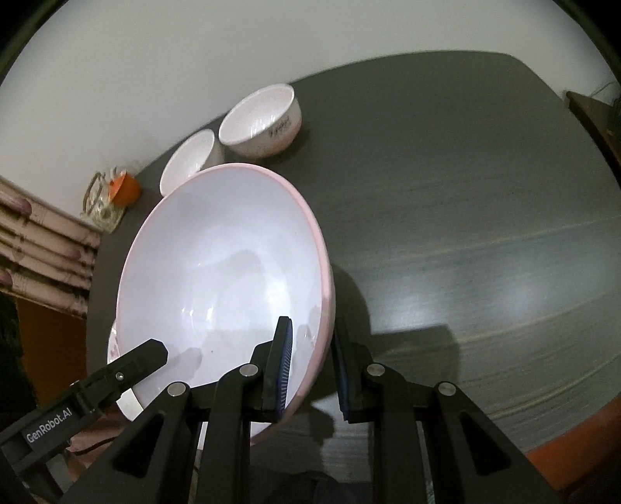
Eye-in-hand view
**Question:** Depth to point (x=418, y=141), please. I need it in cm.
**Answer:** approximately 22.1cm

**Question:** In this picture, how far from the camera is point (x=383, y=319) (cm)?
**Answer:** approximately 18.4cm

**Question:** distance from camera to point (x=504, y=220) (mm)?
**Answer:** approximately 163mm

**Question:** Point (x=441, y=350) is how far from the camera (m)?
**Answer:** approximately 0.158m

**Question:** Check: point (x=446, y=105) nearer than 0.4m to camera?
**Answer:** yep

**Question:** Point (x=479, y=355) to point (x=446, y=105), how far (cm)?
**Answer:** approximately 29.0cm

